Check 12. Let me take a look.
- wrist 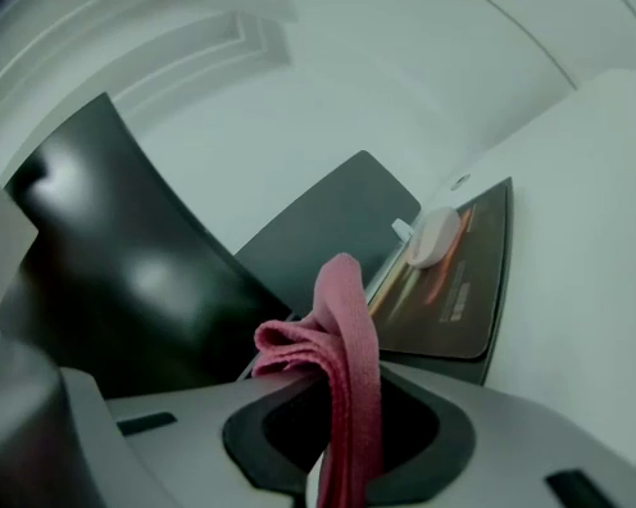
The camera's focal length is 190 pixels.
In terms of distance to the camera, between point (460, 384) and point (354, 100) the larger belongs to point (354, 100).
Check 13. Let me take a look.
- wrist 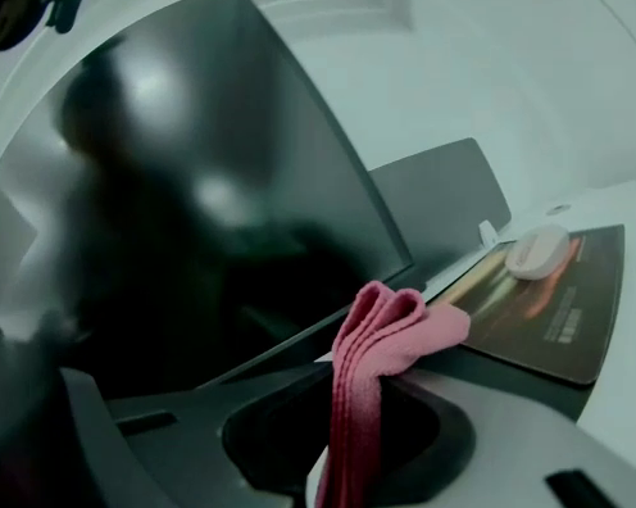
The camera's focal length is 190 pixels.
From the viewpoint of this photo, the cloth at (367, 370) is 3.1 inches away.
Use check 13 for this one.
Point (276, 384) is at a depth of 2.9 inches.
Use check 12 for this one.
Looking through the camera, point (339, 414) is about 3.0 inches away.
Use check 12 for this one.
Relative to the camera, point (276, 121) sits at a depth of 21.9 inches.
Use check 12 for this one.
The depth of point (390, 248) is 16.5 inches.
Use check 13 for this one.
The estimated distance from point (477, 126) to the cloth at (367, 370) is 30.2 inches.
